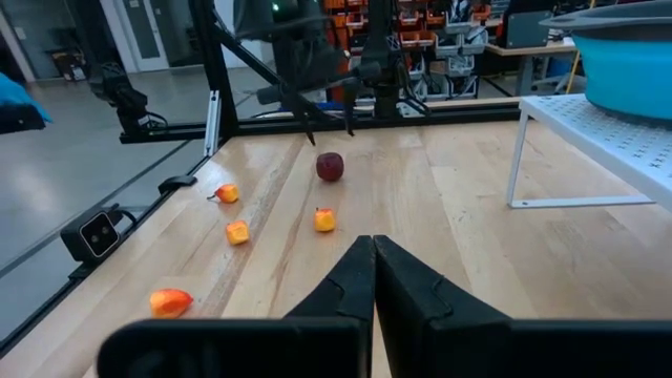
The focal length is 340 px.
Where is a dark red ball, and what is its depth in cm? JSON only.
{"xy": [330, 166], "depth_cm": 52.0}
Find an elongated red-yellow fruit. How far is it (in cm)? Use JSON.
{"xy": [171, 300], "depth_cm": 31.3}
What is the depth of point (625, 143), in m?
0.250
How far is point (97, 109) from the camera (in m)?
4.974
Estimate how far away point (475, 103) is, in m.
0.788
